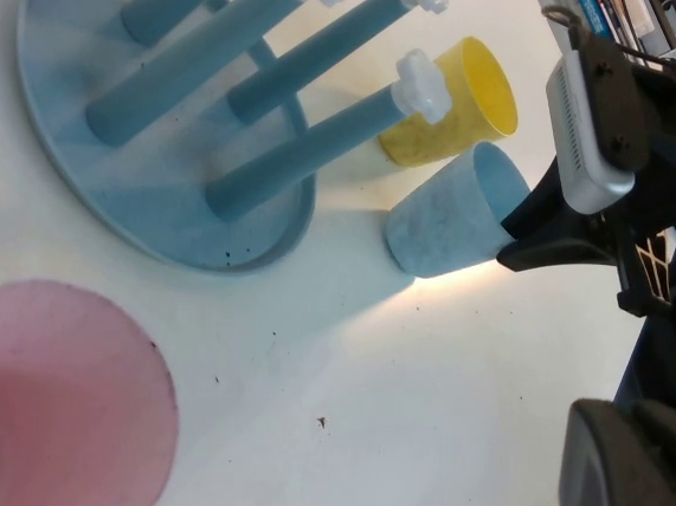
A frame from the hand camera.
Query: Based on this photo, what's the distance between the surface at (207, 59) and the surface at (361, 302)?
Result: about 202 millimeters
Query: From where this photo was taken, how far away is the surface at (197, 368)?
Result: about 337 millimeters
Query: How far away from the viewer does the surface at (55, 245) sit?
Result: about 305 millimeters
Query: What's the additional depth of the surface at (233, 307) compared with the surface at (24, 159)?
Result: about 61 millimeters
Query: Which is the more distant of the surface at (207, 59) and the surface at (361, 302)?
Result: the surface at (361, 302)
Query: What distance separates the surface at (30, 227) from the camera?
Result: about 299 millimeters
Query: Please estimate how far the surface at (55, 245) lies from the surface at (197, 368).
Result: about 85 millimeters
